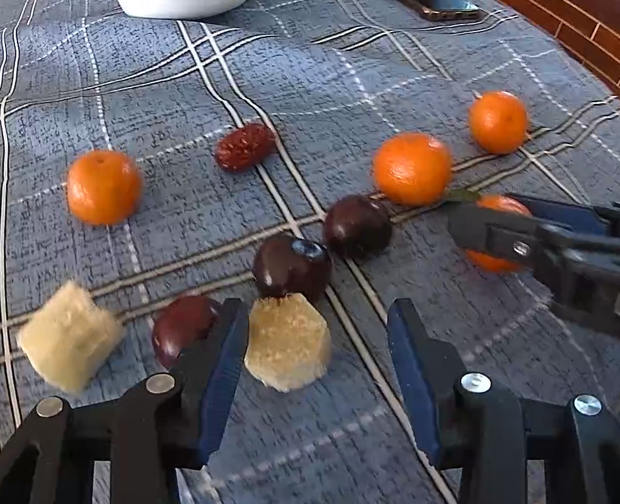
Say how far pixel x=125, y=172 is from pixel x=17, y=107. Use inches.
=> approx. 4.7 in
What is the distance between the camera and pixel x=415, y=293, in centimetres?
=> approx. 16.0 cm
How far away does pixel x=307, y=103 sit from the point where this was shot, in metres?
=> approx. 0.221 m
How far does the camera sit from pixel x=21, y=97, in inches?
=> approx. 7.5 in
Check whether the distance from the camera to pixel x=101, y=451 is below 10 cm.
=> yes
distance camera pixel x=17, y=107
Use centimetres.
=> approx. 17.9 cm
